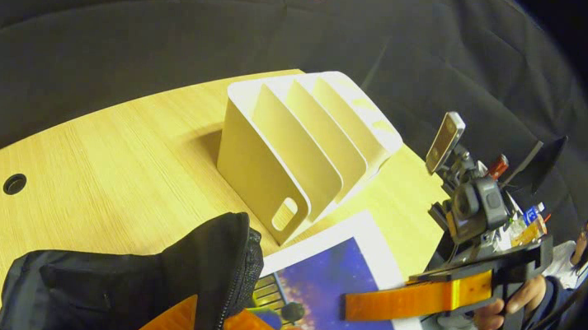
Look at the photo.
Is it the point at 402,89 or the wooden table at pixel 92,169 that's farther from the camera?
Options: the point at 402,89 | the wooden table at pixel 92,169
the point at 402,89
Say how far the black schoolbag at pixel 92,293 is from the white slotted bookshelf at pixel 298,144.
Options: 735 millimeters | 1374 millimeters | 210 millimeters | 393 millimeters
393 millimeters
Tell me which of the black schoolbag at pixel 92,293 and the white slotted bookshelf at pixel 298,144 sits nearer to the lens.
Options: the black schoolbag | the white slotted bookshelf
the black schoolbag
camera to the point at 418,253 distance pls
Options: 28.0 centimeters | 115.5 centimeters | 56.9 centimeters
56.9 centimeters
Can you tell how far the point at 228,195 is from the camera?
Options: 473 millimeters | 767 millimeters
473 millimeters
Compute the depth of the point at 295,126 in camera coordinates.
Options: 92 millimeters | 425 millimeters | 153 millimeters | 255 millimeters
425 millimeters
